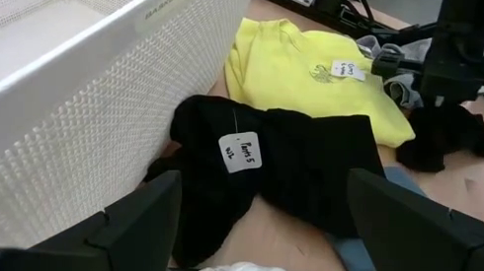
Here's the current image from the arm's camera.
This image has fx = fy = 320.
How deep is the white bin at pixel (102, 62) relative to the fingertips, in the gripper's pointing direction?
It's 1.2 in.
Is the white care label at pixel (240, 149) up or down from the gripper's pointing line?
It's down in the gripper's frame.
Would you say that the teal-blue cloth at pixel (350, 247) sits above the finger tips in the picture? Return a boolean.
False.
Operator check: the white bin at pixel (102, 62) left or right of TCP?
Left!
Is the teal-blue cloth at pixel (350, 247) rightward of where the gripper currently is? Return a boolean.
True
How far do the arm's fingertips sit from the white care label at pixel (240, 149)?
I estimate 7.7 in.
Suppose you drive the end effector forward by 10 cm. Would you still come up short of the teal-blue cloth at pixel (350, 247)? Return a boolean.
True
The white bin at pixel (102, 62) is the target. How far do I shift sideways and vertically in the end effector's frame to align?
Move 2.4 in to the left and 1.4 in up.
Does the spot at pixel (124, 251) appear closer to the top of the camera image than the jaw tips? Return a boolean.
False.
